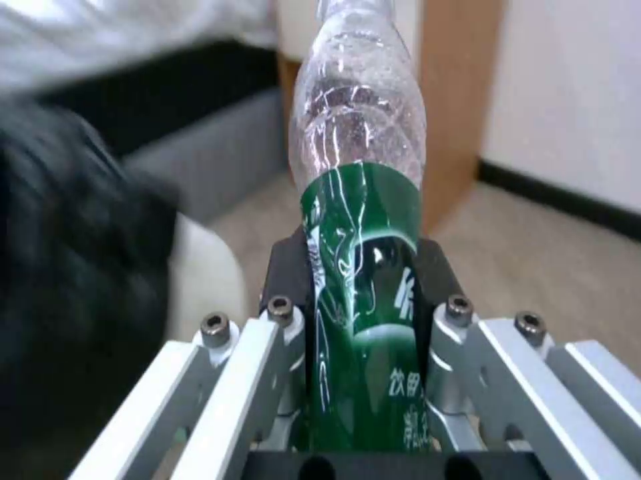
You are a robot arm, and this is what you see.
The surface at (x=600, y=302) appears at a camera distance of 58.2 centimeters.
The camera sees the surface at (x=224, y=133) at a depth of 80.0 centimeters.
Seen from the camera, the surface at (x=246, y=88) lies at a depth of 85.1 centimeters.
The range from the camera to the surface at (x=589, y=144) is 67.7 centimeters.
Measured from the camera, the closer of the surface at (x=612, y=209) and the surface at (x=150, y=21) is the surface at (x=150, y=21).
The surface at (x=132, y=143) has a depth from the camera of 69.1 centimeters.
As the crow flies, the surface at (x=246, y=88) to the surface at (x=612, y=209) is 87.1 centimeters.
